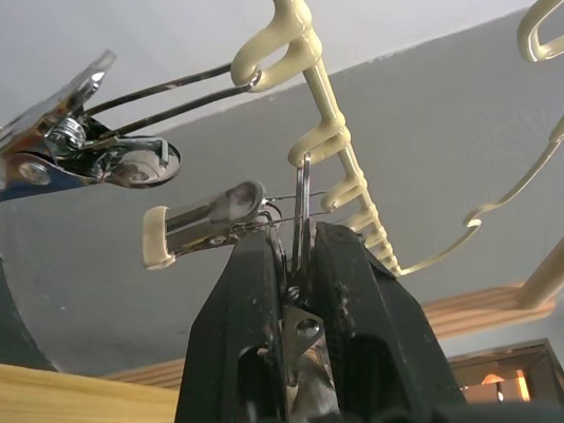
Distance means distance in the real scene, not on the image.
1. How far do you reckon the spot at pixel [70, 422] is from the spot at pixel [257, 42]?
33.4 centimetres.
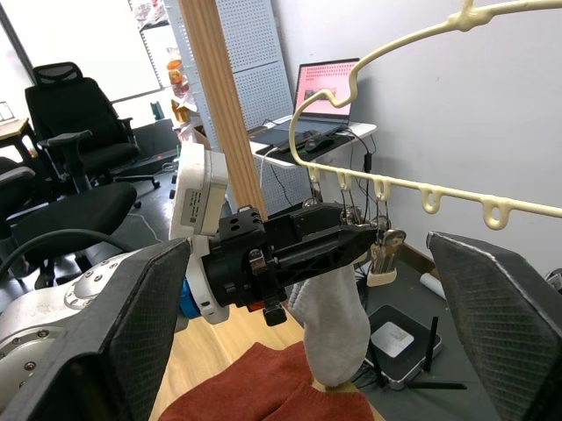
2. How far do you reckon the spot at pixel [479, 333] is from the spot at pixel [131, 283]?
7.9 centimetres.
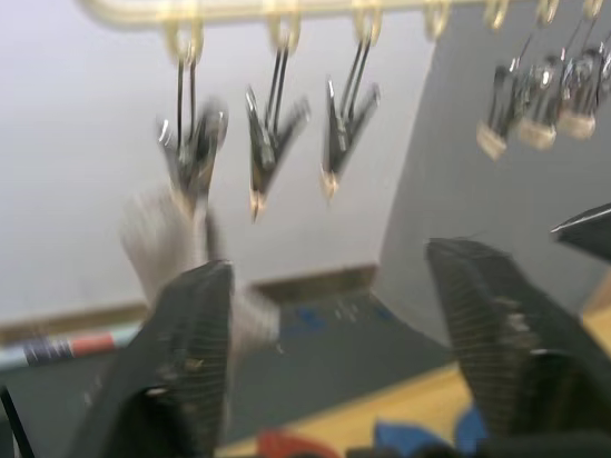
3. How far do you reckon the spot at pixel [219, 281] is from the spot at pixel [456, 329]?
4.8 centimetres.
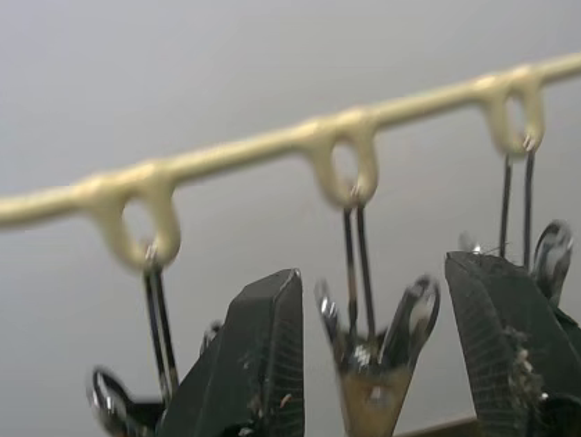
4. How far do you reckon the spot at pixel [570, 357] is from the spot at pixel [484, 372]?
1.4 centimetres.
